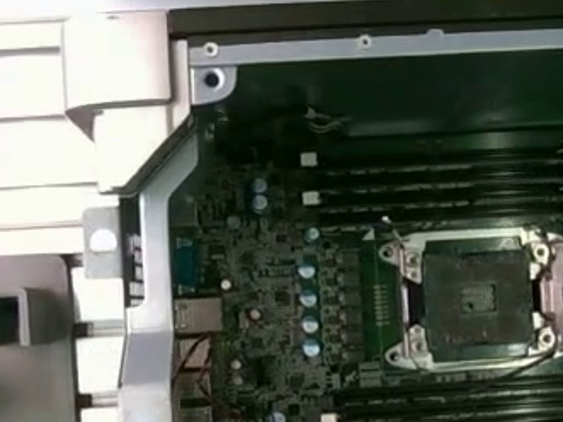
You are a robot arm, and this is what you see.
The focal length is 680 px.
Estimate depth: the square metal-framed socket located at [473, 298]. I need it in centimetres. 36.4 cm.
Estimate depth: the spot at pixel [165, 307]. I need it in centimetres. 22.4 cm.
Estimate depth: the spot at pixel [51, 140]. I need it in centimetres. 38.6 cm.
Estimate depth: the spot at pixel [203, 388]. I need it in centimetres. 33.6 cm.
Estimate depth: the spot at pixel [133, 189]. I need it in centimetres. 22.6 cm.
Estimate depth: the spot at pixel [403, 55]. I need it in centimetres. 22.6 cm.
